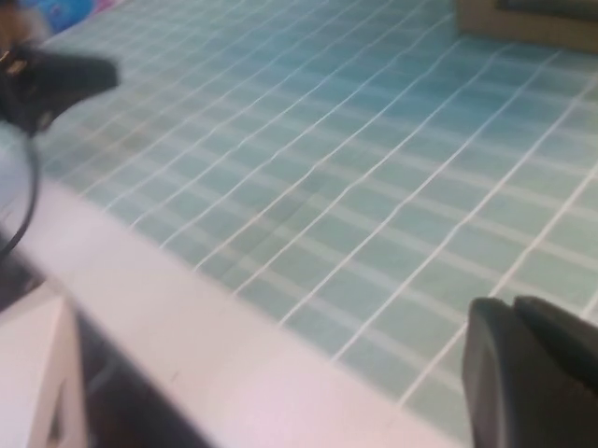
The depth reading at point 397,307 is 0.339 metres.
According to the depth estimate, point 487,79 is 0.486 metres from the camera.
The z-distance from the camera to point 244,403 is 0.320 metres.
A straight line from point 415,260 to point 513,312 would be 0.260 metres long.
